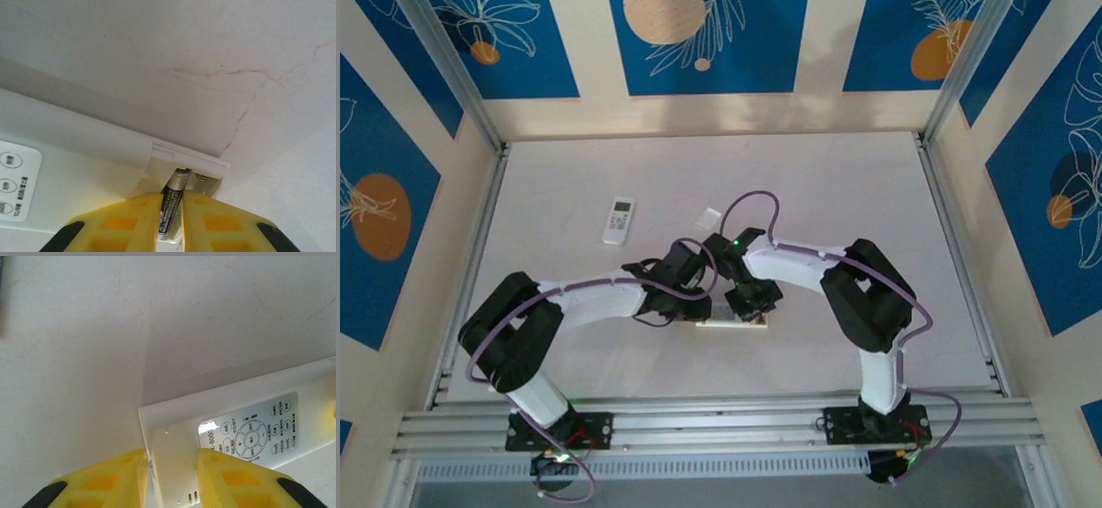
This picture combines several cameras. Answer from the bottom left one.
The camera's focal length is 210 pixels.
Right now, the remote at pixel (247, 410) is 4 centimetres from the gripper tips.
